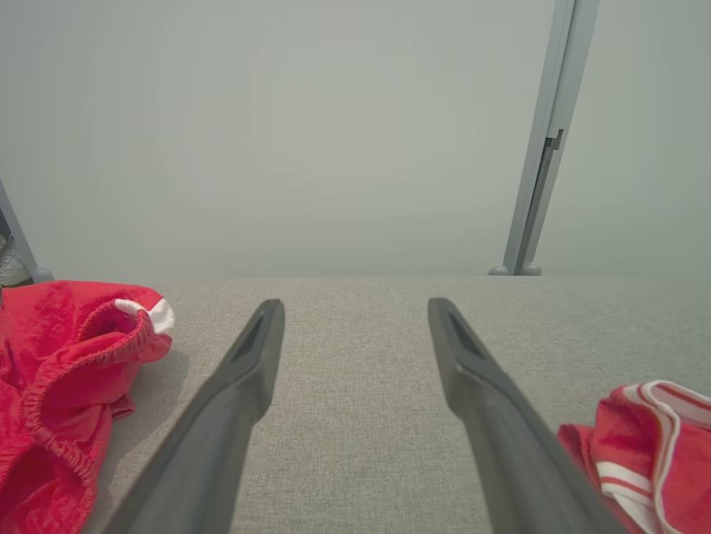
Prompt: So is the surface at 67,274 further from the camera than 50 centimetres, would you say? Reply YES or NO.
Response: YES

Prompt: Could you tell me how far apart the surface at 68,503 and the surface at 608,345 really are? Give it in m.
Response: The distance is about 0.396 metres.

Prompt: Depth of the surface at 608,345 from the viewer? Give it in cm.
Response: It's 30.0 centimetres away.

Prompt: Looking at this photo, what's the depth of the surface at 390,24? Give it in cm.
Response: Maybe 55.4 centimetres.

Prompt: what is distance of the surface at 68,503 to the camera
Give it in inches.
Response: 7.4 inches, roughly.

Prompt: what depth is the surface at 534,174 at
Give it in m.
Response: Estimated at 0.656 metres.

